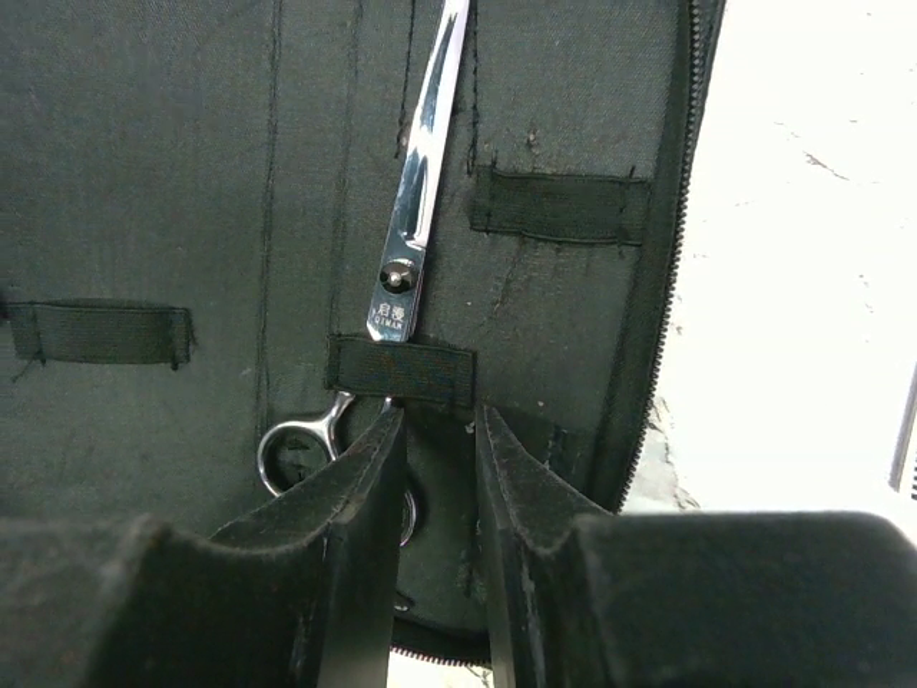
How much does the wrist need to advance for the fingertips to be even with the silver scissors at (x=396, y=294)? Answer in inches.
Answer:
0.9 in
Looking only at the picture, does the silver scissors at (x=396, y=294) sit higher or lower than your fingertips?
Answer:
Higher
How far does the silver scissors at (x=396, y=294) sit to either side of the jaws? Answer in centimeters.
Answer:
Left by 1.1 cm
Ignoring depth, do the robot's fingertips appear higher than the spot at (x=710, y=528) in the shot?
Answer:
Yes
